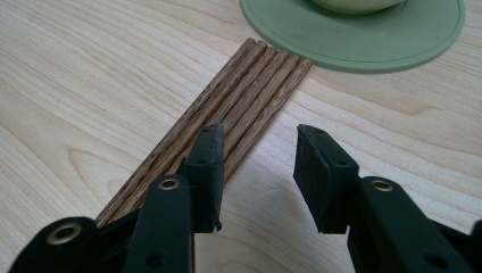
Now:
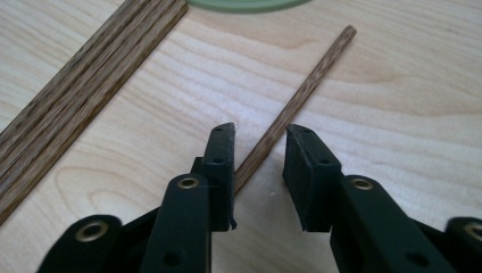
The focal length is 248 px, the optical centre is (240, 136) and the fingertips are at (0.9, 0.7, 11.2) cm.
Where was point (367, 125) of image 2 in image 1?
out of view
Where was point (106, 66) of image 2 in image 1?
[227, 121]
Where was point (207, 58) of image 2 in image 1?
[327, 119]
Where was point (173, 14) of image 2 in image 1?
[288, 69]
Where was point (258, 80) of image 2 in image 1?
[384, 147]
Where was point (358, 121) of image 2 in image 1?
out of view
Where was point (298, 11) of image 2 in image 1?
[411, 75]
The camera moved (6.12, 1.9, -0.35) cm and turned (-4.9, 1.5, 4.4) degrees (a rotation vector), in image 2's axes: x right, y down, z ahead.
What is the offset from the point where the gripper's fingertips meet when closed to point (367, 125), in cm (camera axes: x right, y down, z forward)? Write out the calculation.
Match in image 1: out of view, so can't triangulate
Depth: about 12.1 cm
Right of the camera = (x - centre x) * depth / focal length = (367 - 240) * 12.1 / 248 = 6.2 cm
Down from the camera = (y - centre y) * depth / focal length = (125 - 136) * 12.1 / 248 = -0.5 cm
Offset = (right, down, depth) - fingertips = (6.2, -0.5, 12.1) - (0.9, 0.7, 11.2) = (5.3, -1.2, 0.9) cm
If I closed now, would that point be between the fingertips? no
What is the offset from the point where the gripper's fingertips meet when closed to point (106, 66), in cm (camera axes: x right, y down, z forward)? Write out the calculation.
Match in image 1: (227, 121)
Lens distortion: small
With the camera's turn undone = (227, 121) rotated by (4.9, -1.5, -4.4) degrees = (218, 101)
Shift in x = 218 - 106 = 112 px
Pixels from centre = 218 - 240 = -22 px
Depth = (focal length * move right - pixels from centre * move ahead) / shift = (248 * 6.12 - (-22) * (-0.35)) / 112 = (1517.76 - 7.7) / 112 = 1510.06 / 112 = 13.5 cm
Right of the camera = (x - centre x) * depth / focal length = (106 - 240) * 13.5 / 248 = -7.3 cm
Down from the camera = (y - centre y) * depth / focal length = (66 - 136) * 13.5 / 248 = -3.8 cm
Offset = (right, down, depth) - fingertips = (-7.3, -3.8, 13.5) - (0.9, 0.7, 11.2) = (-8.2, -4.5, 2.3) cm
If I closed now, would that point be between the fingertips? no
